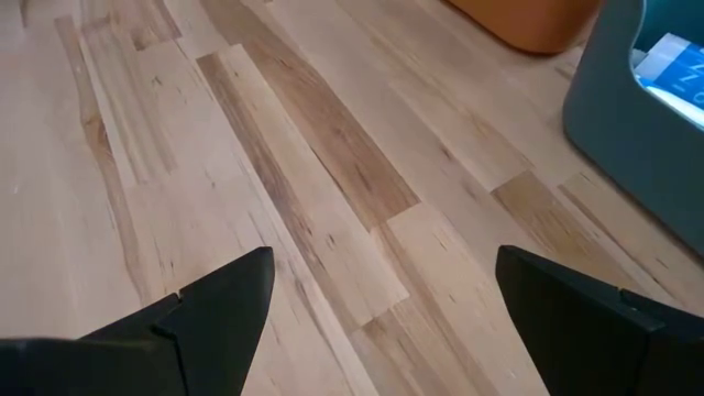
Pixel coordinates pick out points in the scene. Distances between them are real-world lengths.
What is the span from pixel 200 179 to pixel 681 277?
12.60 inches

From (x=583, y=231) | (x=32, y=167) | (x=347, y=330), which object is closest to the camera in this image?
(x=347, y=330)

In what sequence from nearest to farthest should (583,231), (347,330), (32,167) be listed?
(347,330) < (583,231) < (32,167)

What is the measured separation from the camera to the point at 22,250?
0.748ft

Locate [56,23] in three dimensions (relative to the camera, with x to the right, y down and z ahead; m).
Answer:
(-0.306, -0.179, 0.355)

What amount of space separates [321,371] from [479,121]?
21.4cm

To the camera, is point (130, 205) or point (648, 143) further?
point (130, 205)

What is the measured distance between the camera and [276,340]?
0.654 feet

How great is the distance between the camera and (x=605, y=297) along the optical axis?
2.75 inches

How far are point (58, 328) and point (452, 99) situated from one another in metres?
0.311

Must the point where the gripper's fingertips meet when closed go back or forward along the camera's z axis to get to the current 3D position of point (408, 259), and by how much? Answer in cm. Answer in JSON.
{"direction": "forward", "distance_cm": 11.4}

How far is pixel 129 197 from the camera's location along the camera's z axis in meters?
0.248

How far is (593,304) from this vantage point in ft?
0.224

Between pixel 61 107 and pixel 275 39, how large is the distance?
19.2 cm

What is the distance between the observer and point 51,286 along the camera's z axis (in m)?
0.216

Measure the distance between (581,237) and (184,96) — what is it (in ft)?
1.056

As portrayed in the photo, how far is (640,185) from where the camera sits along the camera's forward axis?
227 millimetres

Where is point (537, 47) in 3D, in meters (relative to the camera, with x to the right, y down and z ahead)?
(0.158, -0.135, 0.311)

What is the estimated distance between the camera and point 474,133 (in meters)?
0.276

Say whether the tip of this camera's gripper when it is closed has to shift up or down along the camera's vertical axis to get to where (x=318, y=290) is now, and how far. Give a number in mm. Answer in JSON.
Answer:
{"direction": "down", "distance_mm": 36}

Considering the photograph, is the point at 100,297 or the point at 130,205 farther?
the point at 130,205

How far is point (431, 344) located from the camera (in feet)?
0.647

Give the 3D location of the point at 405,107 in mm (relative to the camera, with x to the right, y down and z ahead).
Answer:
(38, -76, 291)

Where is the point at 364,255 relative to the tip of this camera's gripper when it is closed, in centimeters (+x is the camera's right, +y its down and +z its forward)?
(-0.7, 1.7, 11.6)

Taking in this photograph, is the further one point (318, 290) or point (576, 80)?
point (576, 80)

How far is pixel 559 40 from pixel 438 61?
102 mm

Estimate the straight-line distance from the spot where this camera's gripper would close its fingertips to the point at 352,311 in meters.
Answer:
0.110
